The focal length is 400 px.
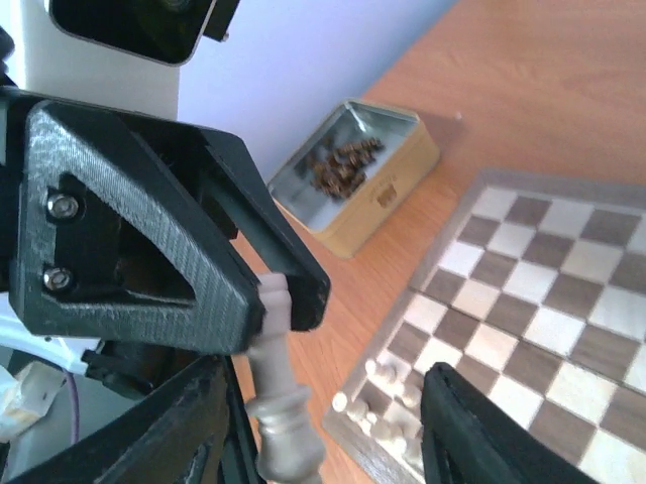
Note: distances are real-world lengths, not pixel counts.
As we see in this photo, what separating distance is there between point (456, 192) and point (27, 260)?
39.0 cm

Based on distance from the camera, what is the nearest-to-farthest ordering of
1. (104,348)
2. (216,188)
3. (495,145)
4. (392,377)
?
(216,188) < (392,377) < (104,348) < (495,145)

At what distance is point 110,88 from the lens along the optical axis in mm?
132

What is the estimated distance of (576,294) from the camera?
27.1cm

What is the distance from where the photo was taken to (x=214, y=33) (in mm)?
133

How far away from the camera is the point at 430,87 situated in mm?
558

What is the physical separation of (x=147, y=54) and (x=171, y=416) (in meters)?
0.114

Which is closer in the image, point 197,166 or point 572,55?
point 197,166

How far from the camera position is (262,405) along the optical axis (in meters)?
0.088

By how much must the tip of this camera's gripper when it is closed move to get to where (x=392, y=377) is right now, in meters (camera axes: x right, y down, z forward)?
(0.055, 0.078, 0.222)

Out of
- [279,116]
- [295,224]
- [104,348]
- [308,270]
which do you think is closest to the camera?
[308,270]

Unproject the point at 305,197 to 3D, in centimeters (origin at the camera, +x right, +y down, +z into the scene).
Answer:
(-2.6, -6.4, 59.2)

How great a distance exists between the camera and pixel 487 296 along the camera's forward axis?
1.018ft

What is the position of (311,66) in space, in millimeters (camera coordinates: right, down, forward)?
(-19, -295, 666)

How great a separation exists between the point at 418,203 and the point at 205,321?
0.390 meters

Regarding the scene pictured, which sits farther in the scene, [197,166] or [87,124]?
[197,166]

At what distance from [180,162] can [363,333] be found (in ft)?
0.979

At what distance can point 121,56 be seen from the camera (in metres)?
0.127

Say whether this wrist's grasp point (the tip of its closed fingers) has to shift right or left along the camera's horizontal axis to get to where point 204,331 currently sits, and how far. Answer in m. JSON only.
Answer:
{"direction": "left", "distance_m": 0.028}

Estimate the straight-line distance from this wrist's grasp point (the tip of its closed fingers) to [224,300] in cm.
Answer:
3.2

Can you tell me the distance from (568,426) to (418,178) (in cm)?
29.5

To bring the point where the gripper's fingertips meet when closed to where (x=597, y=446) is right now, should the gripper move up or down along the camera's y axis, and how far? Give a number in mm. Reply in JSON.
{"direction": "down", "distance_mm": 85}

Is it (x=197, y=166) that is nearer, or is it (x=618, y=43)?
(x=197, y=166)

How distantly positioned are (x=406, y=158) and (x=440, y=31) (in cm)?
31.9

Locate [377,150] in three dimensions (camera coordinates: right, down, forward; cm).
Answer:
(7.4, -12.3, 54.1)

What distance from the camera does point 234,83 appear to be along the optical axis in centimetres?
63.3

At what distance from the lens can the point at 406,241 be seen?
0.427 metres
